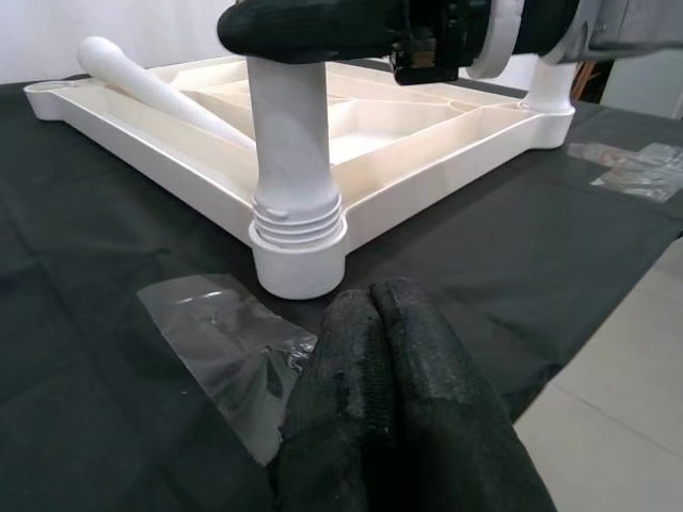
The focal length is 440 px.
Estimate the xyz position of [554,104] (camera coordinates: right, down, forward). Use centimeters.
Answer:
(21.3, -15.2, 42.7)

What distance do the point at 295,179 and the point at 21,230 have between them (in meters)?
0.24

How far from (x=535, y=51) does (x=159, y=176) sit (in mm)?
300

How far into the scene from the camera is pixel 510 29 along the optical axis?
170 mm

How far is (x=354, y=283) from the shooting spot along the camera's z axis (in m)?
0.27

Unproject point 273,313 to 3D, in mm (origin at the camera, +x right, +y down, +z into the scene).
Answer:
(-39, 33, 244)

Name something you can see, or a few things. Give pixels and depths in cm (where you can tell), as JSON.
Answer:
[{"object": "corner socket", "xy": [300, 262], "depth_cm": 23.8}, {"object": "loose leg", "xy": [149, 85]}]

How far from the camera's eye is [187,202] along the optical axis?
34.6cm

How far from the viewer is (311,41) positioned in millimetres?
169

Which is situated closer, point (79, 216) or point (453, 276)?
point (453, 276)

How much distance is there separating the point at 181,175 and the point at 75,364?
0.17 m

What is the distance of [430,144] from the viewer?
396 mm

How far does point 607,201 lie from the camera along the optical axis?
363 millimetres

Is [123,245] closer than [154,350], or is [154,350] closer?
[154,350]

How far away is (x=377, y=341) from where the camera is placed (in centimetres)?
7.2

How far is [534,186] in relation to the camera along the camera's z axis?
1.269 feet

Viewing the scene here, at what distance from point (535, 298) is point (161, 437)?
0.695ft

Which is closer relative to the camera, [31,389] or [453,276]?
[31,389]
